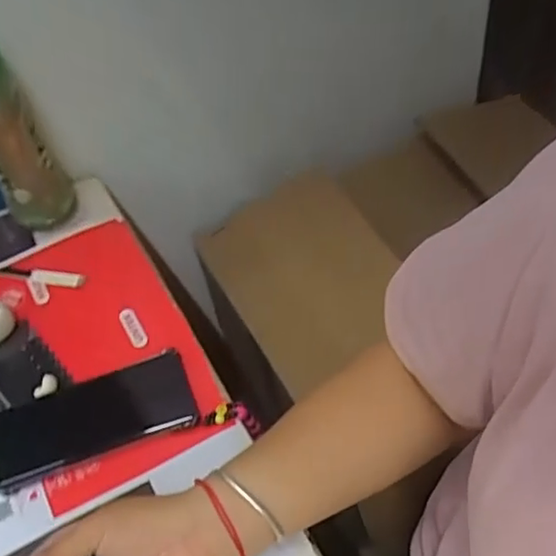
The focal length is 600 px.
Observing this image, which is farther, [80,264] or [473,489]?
[80,264]

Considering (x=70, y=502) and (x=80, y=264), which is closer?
(x=70, y=502)

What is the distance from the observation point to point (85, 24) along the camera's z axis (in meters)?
0.570

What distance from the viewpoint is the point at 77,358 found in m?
0.545

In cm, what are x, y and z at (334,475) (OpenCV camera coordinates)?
(3.8, 13.5, 38.7)

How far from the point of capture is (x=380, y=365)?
417 millimetres

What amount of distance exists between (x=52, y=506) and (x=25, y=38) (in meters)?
0.391

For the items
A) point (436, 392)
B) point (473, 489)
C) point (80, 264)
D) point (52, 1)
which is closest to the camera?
point (473, 489)

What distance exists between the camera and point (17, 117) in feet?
1.949

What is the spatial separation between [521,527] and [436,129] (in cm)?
67.2

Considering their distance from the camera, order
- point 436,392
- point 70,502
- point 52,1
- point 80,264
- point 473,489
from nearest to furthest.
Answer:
point 473,489 → point 436,392 → point 70,502 → point 52,1 → point 80,264

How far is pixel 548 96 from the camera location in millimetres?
1191

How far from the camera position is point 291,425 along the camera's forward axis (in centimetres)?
40.1

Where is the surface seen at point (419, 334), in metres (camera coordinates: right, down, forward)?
(0.085, 0.036, 0.358)

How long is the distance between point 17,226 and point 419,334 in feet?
1.513

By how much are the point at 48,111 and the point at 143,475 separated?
40.2 centimetres

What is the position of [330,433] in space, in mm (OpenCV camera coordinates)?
(35, 107, 394)

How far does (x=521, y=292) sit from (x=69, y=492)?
37.4 cm

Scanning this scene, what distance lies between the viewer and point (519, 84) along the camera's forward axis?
3.785 feet

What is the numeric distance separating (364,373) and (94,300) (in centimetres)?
29.6

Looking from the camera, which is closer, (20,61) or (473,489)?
(473,489)

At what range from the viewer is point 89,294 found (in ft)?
1.970

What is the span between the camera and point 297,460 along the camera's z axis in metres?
0.385
